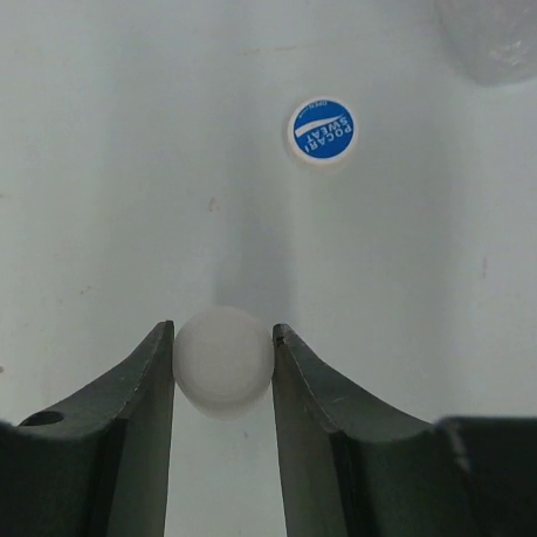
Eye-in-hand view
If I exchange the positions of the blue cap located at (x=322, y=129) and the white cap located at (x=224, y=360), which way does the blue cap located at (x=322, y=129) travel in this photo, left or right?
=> left
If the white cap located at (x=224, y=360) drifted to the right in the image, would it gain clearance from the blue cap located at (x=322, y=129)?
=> no
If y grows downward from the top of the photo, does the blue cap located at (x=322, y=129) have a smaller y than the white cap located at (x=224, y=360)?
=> yes
